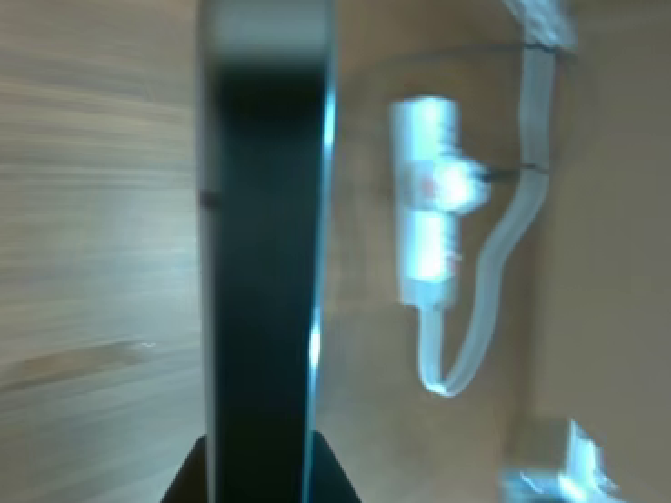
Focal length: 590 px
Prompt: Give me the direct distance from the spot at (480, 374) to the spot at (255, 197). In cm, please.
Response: approximately 79.9 cm

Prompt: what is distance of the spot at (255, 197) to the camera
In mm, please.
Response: approximately 49 mm

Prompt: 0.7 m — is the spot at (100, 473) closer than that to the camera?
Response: yes

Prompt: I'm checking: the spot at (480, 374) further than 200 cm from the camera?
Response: no

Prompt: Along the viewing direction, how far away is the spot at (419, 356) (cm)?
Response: approximately 65.4 cm

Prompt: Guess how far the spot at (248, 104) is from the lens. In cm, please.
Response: approximately 4.6 cm

